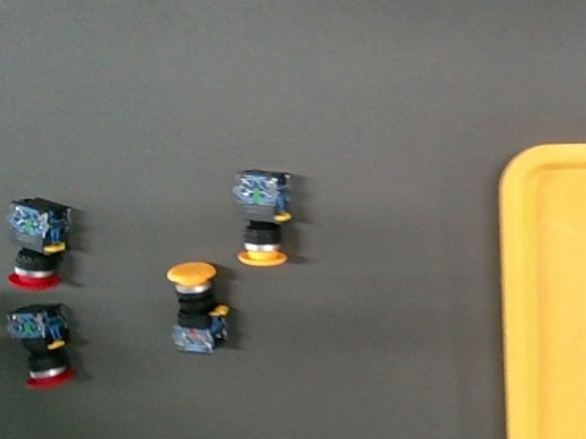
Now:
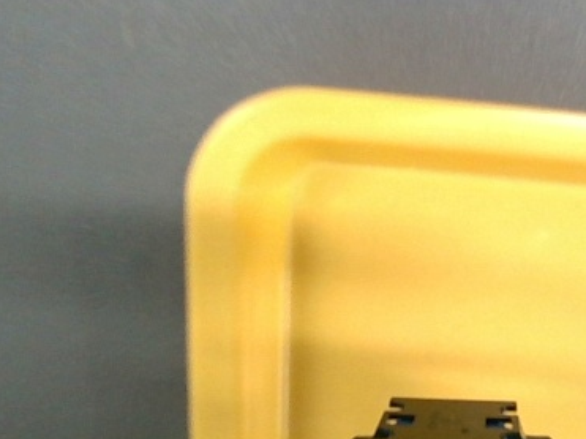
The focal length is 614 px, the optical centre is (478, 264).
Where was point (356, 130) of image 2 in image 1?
[565, 158]
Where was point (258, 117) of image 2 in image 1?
[527, 158]
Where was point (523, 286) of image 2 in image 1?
out of view
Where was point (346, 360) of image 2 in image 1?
[559, 254]
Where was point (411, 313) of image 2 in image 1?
out of view
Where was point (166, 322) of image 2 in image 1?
[480, 244]
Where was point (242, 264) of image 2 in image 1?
[521, 215]
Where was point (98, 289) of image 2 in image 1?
[451, 232]
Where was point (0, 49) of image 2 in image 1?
[413, 138]
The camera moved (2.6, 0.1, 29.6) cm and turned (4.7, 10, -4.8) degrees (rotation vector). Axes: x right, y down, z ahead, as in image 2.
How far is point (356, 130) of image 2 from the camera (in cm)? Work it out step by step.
Same point in image 1: (565, 158)
Lens distortion: small
Without the rotation = (565, 158) rotated by (-4.7, -10, 4.8) degrees = (463, 213)
Shift in x = 463 - 356 = 107 px
Pixels from centre = 463 - 478 = -15 px
Depth = (focal length * move right - pixels from centre * move ahead) / shift = (614 * 2.6 - (-15) * 29.6) / 107 = (1596.4 - (-444)) / 107 = 2040.4 / 107 = 19.1 cm
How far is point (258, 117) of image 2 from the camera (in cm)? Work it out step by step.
Same point in image 1: (527, 158)
Lens distortion: small
Without the rotation = (527, 158) rotated by (-4.7, -10, 4.8) degrees = (426, 209)
Shift in x = 426 - 258 = 168 px
Pixels from centre = 426 - 478 = -52 px
Depth = (focal length * move right - pixels from centre * move ahead) / shift = (614 * 2.6 - (-52) * 29.6) / 168 = (1596.4 - (-1539.2)) / 168 = 3135.6 / 168 = 18.7 cm
